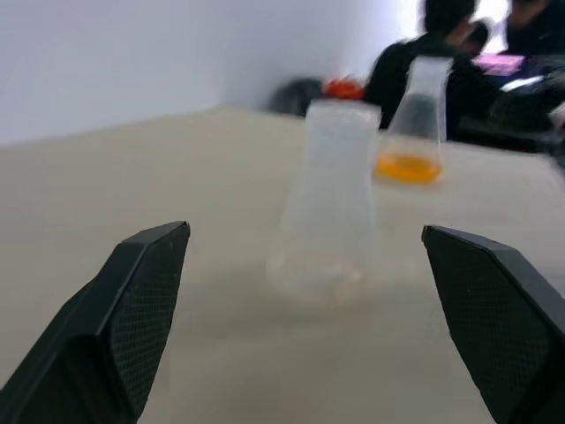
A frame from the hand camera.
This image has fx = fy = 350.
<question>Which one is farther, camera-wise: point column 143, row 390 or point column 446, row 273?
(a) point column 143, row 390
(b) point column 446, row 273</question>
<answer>b</answer>
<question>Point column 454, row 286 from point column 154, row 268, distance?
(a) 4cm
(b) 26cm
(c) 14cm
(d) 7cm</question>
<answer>d</answer>
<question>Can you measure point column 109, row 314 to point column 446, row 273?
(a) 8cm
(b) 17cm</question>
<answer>a</answer>
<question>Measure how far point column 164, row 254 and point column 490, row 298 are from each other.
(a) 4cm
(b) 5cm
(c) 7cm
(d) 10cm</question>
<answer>c</answer>
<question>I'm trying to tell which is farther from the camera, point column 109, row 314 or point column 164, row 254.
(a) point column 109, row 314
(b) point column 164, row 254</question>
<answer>b</answer>
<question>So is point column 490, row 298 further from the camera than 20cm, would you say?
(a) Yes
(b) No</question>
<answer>b</answer>
